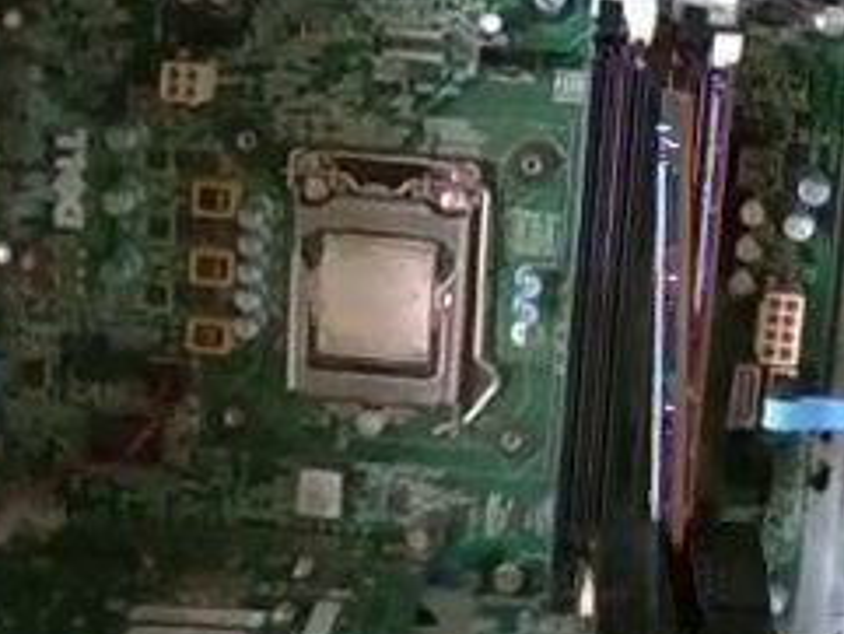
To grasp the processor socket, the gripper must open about 4.9 centimetres.
